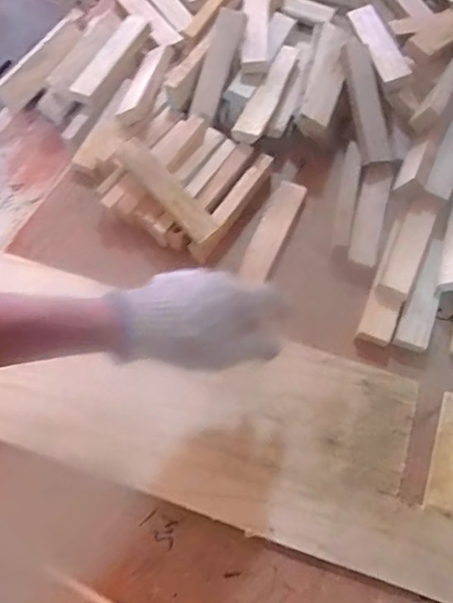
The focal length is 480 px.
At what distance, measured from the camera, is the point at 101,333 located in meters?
0.336

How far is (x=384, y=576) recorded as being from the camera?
46.2cm

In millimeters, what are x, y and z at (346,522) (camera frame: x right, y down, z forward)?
(119, 218, 477)

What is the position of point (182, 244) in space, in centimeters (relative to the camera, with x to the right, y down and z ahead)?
(-5.2, -6.8, 57.3)

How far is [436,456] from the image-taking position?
500mm

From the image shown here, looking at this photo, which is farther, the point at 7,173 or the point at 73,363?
the point at 7,173

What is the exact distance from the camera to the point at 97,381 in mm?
529

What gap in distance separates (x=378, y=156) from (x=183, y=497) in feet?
1.524

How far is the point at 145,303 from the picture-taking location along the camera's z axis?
0.352 meters

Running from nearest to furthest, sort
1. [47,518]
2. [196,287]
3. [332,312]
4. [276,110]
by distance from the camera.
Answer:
1. [196,287]
2. [47,518]
3. [332,312]
4. [276,110]

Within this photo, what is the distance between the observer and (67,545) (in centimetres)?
47.3

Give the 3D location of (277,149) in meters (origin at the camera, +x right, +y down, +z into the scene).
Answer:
(0.069, -0.205, 0.653)

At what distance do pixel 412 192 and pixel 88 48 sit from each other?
1.607 feet

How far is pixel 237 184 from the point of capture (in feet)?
1.950

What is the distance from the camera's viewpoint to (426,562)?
0.465 m

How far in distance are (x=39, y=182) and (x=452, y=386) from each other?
57.6 centimetres

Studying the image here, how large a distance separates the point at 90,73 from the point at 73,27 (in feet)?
0.336

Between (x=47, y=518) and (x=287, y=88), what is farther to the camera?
(x=287, y=88)

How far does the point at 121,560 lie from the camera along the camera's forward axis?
46.9cm

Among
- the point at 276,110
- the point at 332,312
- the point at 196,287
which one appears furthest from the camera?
the point at 276,110

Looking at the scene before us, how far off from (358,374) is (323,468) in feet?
0.355

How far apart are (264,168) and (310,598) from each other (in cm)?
47.6

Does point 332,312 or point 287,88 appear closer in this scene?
point 332,312
